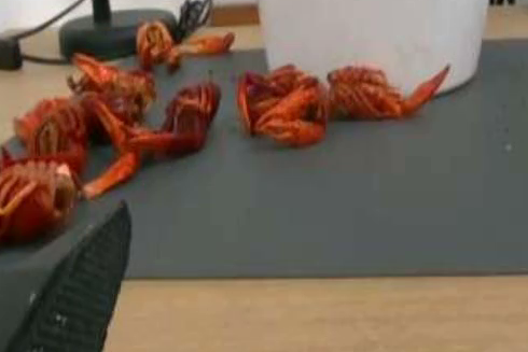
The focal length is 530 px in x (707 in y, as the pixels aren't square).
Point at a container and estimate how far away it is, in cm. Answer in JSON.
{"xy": [389, 0], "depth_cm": 36.9}
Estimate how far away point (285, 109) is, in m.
0.33
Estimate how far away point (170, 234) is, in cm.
25.7
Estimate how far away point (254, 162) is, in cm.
32.6
